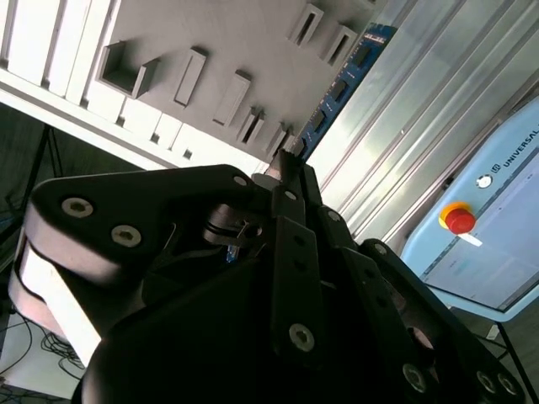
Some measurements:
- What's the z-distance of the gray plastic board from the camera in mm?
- ~331 millimeters
